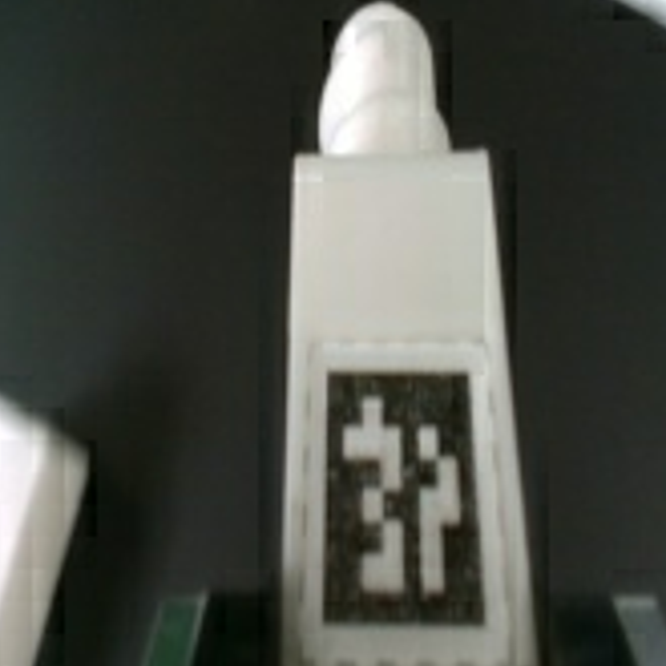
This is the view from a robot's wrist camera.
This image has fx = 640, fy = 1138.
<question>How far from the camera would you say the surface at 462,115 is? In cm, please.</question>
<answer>23.5 centimetres</answer>
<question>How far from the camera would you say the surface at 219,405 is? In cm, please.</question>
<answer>22.8 centimetres</answer>
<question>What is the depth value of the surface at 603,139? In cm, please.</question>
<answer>22.9 centimetres</answer>
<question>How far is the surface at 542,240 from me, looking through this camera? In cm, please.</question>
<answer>22.5 centimetres</answer>
